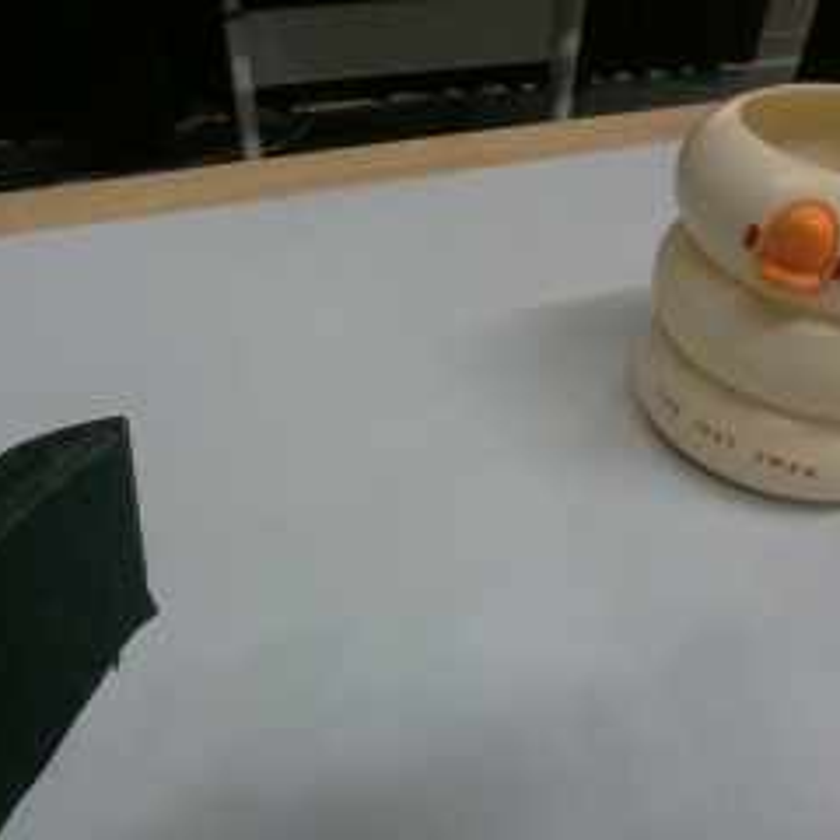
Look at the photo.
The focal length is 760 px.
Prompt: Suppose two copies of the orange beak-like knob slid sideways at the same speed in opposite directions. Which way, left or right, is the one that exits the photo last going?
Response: Left.

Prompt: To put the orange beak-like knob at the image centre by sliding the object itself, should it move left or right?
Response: Left.

